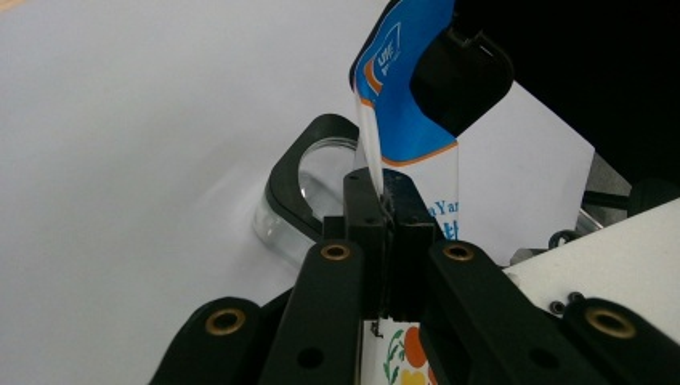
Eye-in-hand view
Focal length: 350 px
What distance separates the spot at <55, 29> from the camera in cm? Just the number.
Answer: 25.8
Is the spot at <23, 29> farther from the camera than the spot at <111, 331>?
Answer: yes
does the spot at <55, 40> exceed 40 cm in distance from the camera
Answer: no
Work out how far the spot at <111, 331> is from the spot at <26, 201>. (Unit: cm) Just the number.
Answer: 9.7
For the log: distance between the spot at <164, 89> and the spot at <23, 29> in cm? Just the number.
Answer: 10.0
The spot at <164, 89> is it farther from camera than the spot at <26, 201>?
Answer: yes
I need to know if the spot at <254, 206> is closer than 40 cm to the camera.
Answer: yes
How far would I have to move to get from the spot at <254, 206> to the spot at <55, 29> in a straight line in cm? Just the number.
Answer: 19.9
